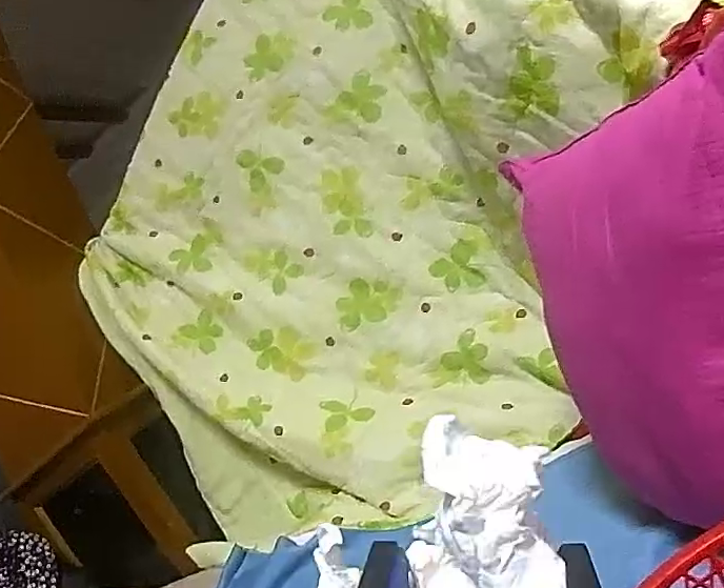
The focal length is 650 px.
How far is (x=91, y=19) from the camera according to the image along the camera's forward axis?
320.2 centimetres

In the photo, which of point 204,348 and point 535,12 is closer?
point 535,12

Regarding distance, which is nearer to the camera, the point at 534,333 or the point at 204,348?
the point at 534,333

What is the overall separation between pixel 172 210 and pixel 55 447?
579mm

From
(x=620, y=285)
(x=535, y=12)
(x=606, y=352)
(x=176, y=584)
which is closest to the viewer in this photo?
(x=620, y=285)

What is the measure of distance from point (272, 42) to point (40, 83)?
2.82m

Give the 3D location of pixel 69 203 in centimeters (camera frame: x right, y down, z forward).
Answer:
(-76.4, -25.3, 155.5)

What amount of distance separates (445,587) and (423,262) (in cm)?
109.3

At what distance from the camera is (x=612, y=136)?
430mm

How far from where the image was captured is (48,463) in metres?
1.30

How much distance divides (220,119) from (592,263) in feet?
3.42

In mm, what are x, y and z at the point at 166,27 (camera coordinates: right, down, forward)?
(-1261, -1679, 3690)

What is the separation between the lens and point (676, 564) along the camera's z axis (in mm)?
288

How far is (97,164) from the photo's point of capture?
13.777 ft

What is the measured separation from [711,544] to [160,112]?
1.38 m

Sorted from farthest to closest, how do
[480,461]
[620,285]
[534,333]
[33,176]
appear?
[33,176], [534,333], [620,285], [480,461]

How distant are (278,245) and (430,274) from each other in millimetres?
317

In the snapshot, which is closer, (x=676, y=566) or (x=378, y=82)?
(x=676, y=566)

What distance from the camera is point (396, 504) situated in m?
1.06

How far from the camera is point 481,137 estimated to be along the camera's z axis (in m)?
0.92

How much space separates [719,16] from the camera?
418 mm

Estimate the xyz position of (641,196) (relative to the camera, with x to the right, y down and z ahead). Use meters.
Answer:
(0.177, -0.067, 0.387)

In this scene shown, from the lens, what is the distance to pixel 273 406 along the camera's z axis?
1210 millimetres
